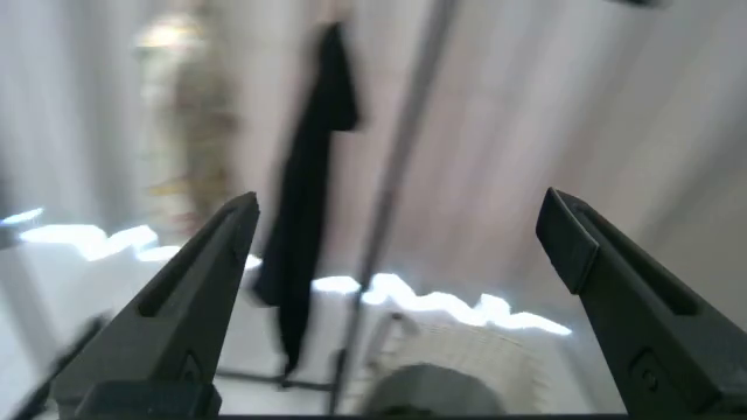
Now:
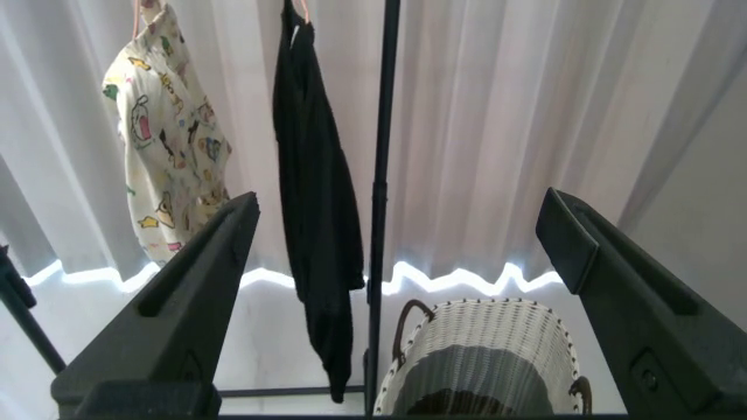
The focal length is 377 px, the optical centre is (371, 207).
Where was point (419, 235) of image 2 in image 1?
[411, 247]
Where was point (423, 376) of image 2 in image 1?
[394, 387]
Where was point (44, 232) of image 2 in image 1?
[33, 177]
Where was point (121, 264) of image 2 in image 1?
[108, 222]
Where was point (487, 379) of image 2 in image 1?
[454, 402]
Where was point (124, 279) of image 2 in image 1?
[109, 235]
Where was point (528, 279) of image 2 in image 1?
[511, 312]
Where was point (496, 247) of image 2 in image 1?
[483, 273]
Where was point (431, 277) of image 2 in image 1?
[418, 294]
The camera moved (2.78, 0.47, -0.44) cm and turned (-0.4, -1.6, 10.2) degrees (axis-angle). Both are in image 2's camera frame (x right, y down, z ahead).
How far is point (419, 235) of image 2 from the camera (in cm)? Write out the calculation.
Same point in image 1: (411, 247)
Lens distortion: small
Corrected for the turn = (411, 247) rotated by (0.4, 1.6, -10.2) degrees = (428, 236)
Disparity in x = 428 - 419 = 9 px, too small to triangulate
Depth by eye ≈ 133.3 cm
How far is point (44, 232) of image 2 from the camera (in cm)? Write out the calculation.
Same point in image 1: (33, 177)
Lens distortion: too large to triangulate
Depth by eye ≈ 131.6 cm
